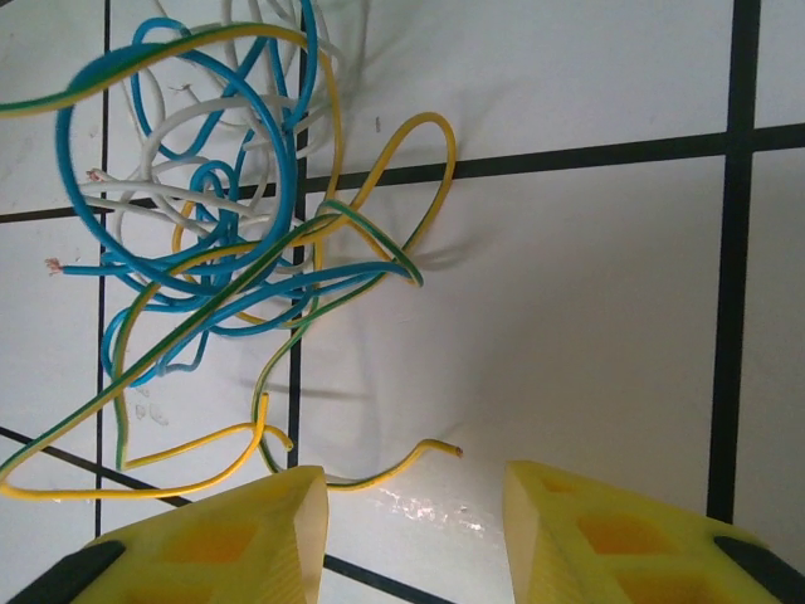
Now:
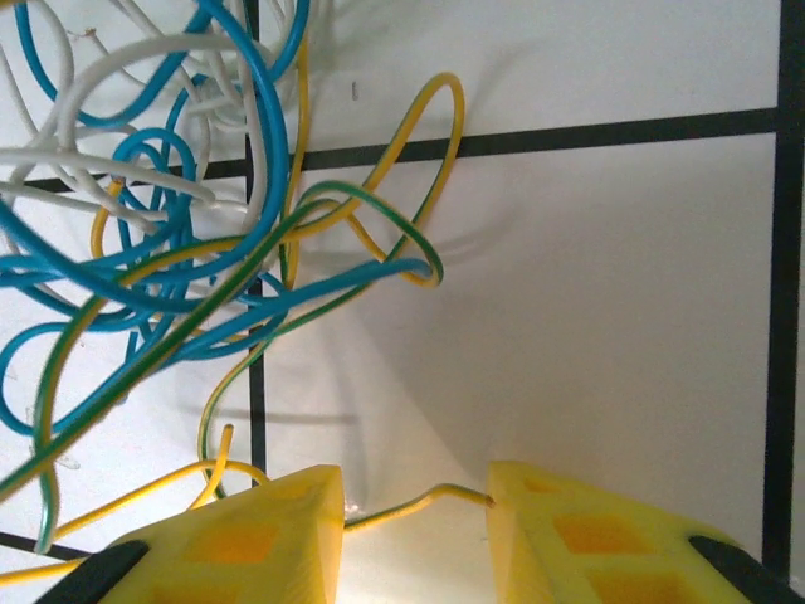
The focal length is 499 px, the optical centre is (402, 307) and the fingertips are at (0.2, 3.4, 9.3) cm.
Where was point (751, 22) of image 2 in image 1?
[703, 57]
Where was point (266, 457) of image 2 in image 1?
[299, 425]
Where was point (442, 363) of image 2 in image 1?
[436, 352]
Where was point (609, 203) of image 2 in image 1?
[577, 218]
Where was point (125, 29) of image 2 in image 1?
[210, 83]
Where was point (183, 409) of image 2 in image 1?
[243, 383]
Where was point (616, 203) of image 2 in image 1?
[583, 218]
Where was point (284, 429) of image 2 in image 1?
[316, 403]
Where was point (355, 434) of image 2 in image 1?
[369, 410]
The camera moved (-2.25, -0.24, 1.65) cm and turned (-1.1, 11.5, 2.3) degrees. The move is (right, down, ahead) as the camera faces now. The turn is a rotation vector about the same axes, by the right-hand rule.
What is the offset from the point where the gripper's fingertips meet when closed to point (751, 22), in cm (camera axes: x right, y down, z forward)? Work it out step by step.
In image 1: (703, 57)
Lens distortion: small
Corrected for the turn = (703, 57) rotated by (1.1, -11.5, -2.3) degrees = (573, 59)
Parallax in x = 573 - 751 = -178 px
Pixels from centre = 573 - 402 = 171 px
Depth = (focal length * move right - pixels from centre * move ahead) / parallax = (499 * (-2.25) - 171 * 1.65) / (-178) = (-1122.75 - 282.15) / (-178) = -1404.9 / (-178) = 7.9 cm
Right of the camera = (x - centre x) * depth / focal length = (751 - 402) * 7.9 / 499 = 5.5 cm
Down from the camera = (y - centre y) * depth / focal length = (22 - 307) * 7.9 / 499 = -4.5 cm
From the fingertips = (right, down, depth) - fingertips = (5.5, -4.5, 7.9) - (0.2, 3.4, 9.3) = (5.3, -7.9, -1.4) cm
Between the fingers? no
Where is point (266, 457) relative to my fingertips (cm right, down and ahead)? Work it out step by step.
In image 1: (299, 425)
Lens distortion: small
Corrected for the turn = (299, 425) rotated by (1.1, -11.5, -2.3) degrees = (194, 428)
Parallax in x = 194 - 266 = -72 px
Pixels from centre = 194 - 402 = -208 px
Depth = (focal length * move right - pixels from centre * move ahead) / parallax = (499 * (-2.25) - (-208) * 1.65) / (-72) = (-1122.75 - (-343.2)) / (-72) = -779.55 / (-72) = 10.8 cm
Right of the camera = (x - centre x) * depth / focal length = (266 - 402) * 10.8 / 499 = -2.9 cm
Down from the camera = (y - centre y) * depth / focal length = (457 - 307) * 10.8 / 499 = 3.2 cm
From the fingertips = (right, down, depth) - fingertips = (-2.9, 3.2, 10.8) - (0.2, 3.4, 9.3) = (-3.1, -0.2, 1.5) cm
Between the fingers? maybe
